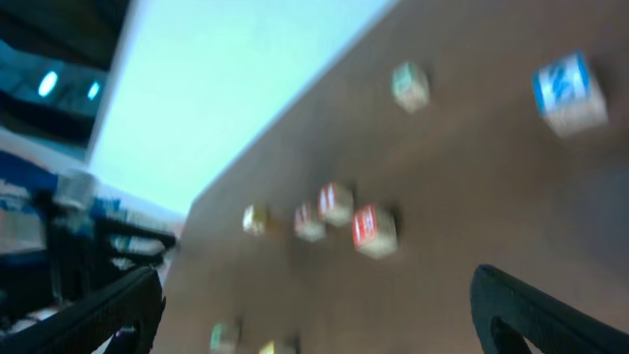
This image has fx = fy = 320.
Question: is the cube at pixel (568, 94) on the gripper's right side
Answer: Yep.

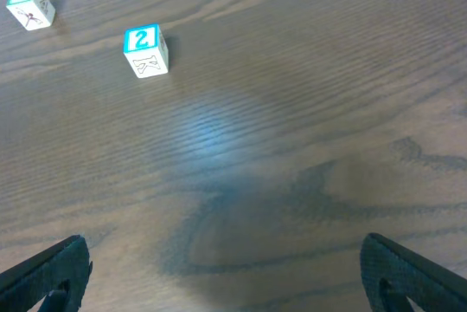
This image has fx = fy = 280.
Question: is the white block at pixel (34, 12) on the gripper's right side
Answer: Nope.

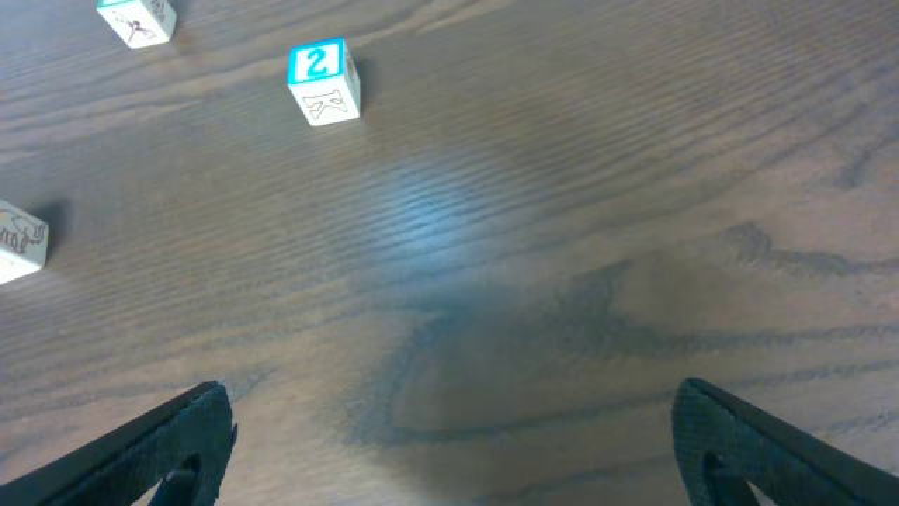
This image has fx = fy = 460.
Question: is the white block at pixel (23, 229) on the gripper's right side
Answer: Nope.

